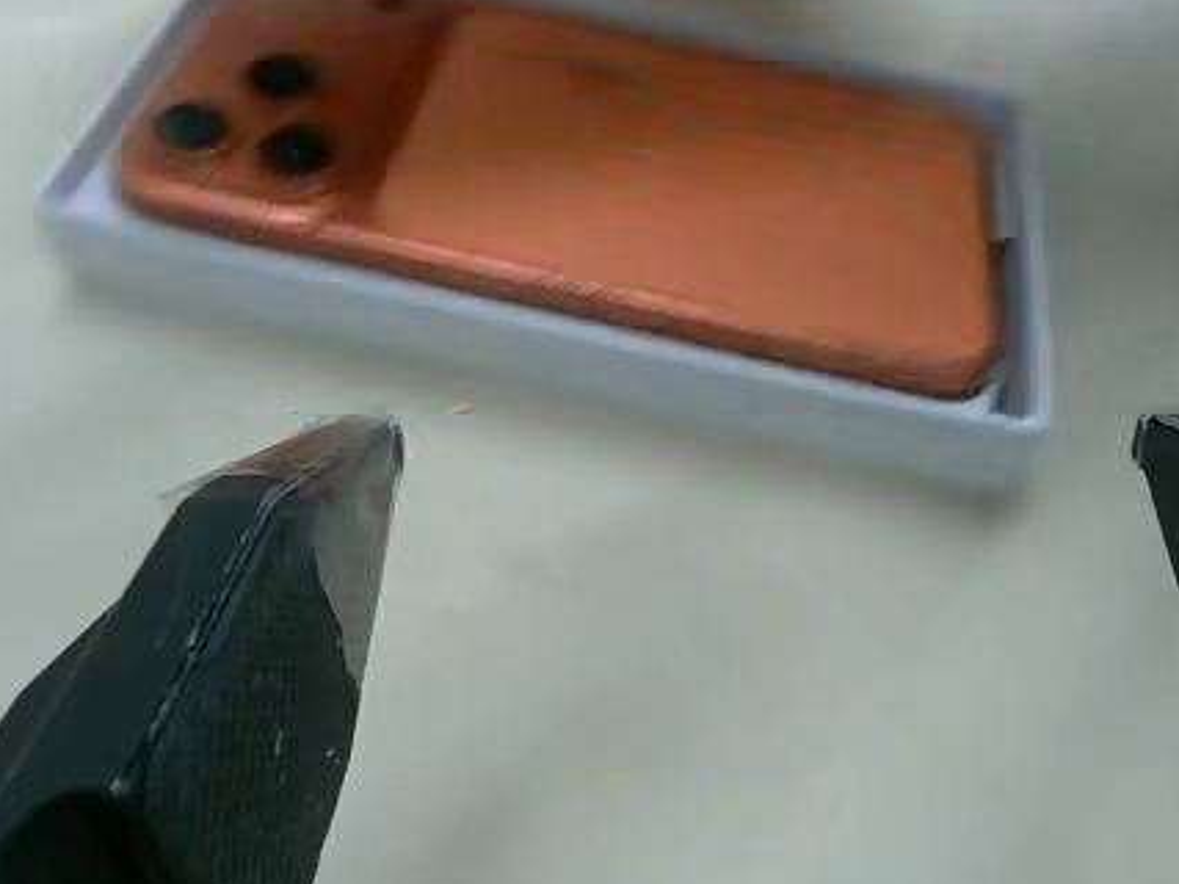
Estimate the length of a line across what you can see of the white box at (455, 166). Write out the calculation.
Real span ≈ 17.2 cm
Opposite edges: (117, 88), (1045, 302)
Apparent span = sqrt((1045 - 117)^2 + (302 - 88)^2) = 952 px
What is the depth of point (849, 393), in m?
0.18
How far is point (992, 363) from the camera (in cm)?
18.7
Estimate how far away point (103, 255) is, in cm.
17.9
